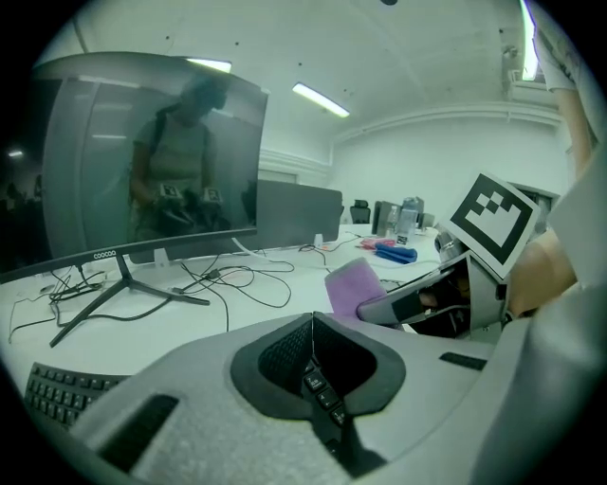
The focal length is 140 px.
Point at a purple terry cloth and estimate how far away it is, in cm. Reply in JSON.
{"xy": [355, 283], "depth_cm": 16.4}
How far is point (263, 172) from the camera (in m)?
3.086
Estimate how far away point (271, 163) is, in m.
2.969
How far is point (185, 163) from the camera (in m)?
0.188
